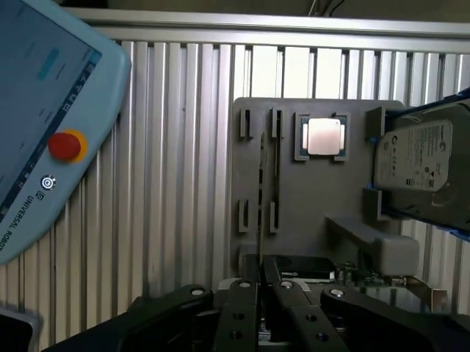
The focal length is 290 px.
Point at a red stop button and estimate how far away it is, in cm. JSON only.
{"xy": [64, 146], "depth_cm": 30.0}
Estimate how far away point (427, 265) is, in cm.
36.7
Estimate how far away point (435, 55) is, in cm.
35.5
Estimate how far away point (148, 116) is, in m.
0.360
